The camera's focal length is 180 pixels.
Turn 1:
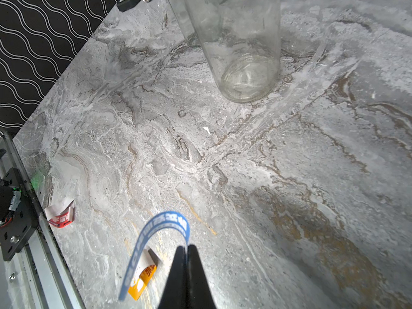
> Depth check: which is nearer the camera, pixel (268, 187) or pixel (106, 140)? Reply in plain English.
Pixel (268, 187) is closer.
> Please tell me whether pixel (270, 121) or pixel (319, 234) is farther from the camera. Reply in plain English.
Pixel (270, 121), it's more distant.
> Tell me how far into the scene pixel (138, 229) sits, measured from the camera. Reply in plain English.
Somewhere near 0.211m.
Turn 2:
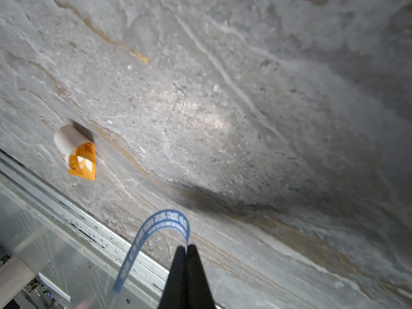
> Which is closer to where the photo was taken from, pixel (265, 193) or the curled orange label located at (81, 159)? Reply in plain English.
pixel (265, 193)
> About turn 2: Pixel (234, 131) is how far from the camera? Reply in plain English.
The camera is 0.083m from pixel (234, 131).
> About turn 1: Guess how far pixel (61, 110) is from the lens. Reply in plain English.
0.396m, roughly.
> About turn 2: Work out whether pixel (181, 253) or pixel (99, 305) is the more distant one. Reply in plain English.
Probably pixel (99, 305).
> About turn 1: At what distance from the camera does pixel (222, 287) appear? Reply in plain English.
I'd say 0.162m.
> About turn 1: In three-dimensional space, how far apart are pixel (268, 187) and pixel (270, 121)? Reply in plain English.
About 0.068m, straight-line.
